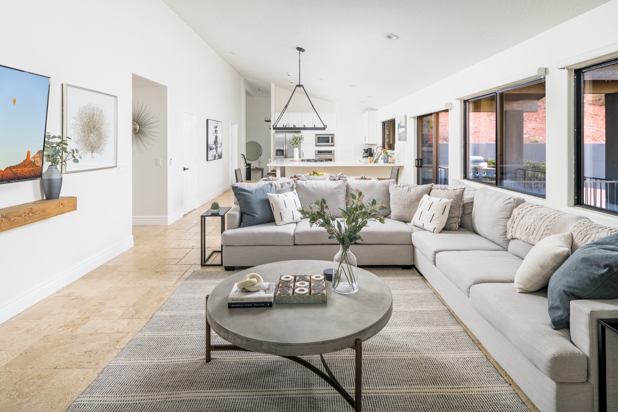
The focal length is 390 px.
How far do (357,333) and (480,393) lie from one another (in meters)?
0.76

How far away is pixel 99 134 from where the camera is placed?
4266 mm

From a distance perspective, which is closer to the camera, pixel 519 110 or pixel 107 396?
pixel 107 396

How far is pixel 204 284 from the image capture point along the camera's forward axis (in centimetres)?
362

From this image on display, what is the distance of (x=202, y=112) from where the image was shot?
833 cm

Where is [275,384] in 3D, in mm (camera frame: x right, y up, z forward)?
(-179, -945, 2080)

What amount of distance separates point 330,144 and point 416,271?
27.0 feet

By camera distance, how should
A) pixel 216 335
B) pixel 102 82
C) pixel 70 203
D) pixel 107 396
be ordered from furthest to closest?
pixel 102 82 > pixel 70 203 > pixel 216 335 > pixel 107 396

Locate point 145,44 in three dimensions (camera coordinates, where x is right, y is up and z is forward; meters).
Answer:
(-2.24, 2.21, 5.40)

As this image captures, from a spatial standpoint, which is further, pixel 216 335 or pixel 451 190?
pixel 451 190

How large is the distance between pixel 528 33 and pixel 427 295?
2.48m

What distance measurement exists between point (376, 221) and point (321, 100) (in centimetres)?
859

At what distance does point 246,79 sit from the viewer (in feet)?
41.4

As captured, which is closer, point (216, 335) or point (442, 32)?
point (216, 335)

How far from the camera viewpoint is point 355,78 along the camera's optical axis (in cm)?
738

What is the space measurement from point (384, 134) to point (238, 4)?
5924 mm

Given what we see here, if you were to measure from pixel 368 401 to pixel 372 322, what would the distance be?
0.41 m

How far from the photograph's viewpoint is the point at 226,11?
224 inches

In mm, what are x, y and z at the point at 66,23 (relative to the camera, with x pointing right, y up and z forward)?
(-2209, 1660, 3586)

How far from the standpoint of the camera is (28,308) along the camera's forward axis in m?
3.10

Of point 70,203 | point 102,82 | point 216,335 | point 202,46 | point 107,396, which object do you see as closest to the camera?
point 107,396

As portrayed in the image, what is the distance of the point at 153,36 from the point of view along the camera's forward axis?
18.5 ft

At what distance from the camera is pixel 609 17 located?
8.62 feet
